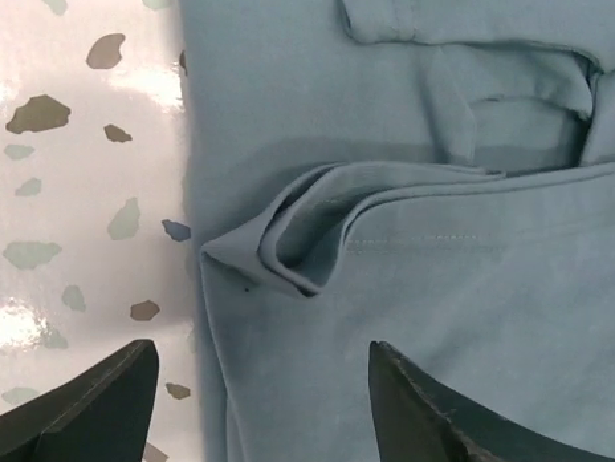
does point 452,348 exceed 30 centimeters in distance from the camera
No.
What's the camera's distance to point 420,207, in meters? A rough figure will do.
0.19 meters.
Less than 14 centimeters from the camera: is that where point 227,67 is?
No.
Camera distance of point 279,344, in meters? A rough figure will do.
0.18 meters.
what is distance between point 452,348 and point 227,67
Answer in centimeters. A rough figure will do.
14 centimeters.
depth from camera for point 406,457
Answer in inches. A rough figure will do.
4 inches.
